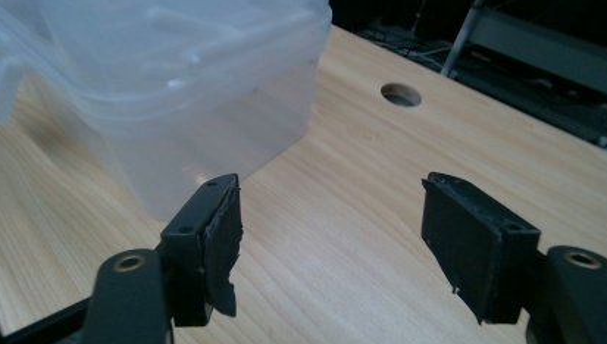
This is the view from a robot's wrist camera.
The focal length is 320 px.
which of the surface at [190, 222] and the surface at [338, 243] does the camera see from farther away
The farther one is the surface at [338, 243].
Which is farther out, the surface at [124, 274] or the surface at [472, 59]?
The surface at [472, 59] is deeper.
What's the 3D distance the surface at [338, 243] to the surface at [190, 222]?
It's about 18.1 cm.
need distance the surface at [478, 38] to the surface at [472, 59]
Just about 44.0 cm.
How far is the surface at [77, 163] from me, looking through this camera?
Approximately 26.4 cm.
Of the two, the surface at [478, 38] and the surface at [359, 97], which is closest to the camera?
The surface at [359, 97] is nearer.
